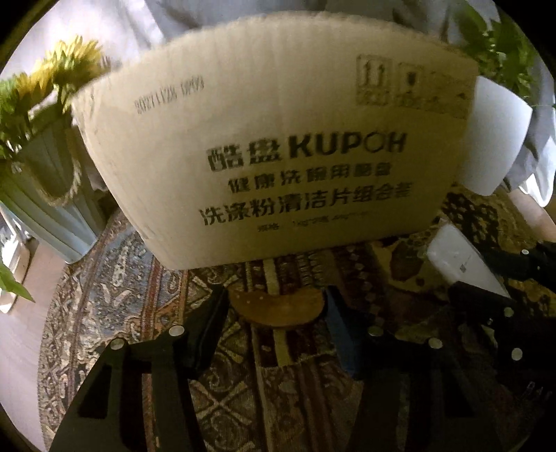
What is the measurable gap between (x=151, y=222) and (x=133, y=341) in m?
0.095

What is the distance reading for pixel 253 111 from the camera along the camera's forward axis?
77 mm

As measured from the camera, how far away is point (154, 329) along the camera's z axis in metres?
0.130

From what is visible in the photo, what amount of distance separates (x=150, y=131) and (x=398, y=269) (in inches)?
6.93

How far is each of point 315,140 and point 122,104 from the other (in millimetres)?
90

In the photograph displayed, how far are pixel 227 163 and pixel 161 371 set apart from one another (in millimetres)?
90

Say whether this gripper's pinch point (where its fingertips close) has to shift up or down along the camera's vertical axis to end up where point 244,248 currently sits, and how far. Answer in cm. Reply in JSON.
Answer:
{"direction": "up", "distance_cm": 2.7}

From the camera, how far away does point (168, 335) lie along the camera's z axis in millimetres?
70

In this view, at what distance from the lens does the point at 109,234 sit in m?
0.209

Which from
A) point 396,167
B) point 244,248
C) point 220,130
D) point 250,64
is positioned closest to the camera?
point 250,64

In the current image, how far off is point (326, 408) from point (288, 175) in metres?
0.129

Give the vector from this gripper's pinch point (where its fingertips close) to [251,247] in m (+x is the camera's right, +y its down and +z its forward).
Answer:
(-0.016, -0.028, 0.014)

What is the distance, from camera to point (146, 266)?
170 millimetres

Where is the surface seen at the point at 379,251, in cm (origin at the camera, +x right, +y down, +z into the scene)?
(8.2, 1.2, 15.3)

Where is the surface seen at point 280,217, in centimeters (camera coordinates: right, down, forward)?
(0.3, -1.1, 12.6)

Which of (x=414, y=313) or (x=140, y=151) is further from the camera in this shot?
(x=414, y=313)

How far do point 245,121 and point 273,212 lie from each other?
5.6 centimetres

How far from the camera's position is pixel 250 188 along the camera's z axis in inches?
4.23

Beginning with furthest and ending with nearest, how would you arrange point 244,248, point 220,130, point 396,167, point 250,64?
point 244,248 → point 396,167 → point 220,130 → point 250,64

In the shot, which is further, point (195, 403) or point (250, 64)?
point (195, 403)

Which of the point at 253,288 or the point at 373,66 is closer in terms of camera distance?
the point at 373,66

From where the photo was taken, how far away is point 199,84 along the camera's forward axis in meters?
0.064

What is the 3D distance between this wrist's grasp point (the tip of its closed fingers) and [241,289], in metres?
0.029

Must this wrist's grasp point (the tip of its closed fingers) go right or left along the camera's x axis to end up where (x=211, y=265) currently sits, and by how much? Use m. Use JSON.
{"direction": "left", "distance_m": 0.048}

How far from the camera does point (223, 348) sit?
120 millimetres

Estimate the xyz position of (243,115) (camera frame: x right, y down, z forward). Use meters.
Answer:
(-0.013, -0.050, 0.078)

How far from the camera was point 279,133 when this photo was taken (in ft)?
0.281
